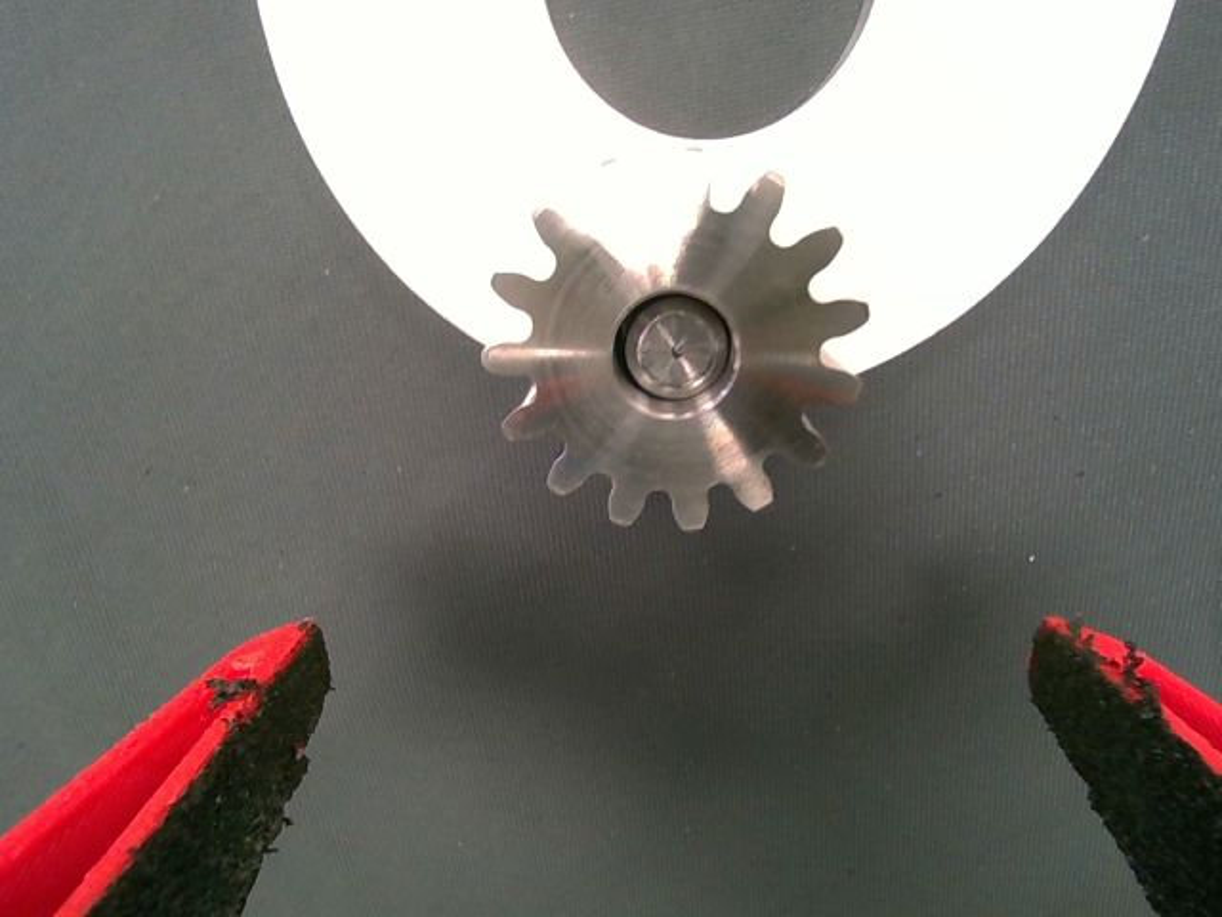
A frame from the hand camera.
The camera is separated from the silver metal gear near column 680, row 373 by 10 cm.
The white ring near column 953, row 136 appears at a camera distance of 11 cm.
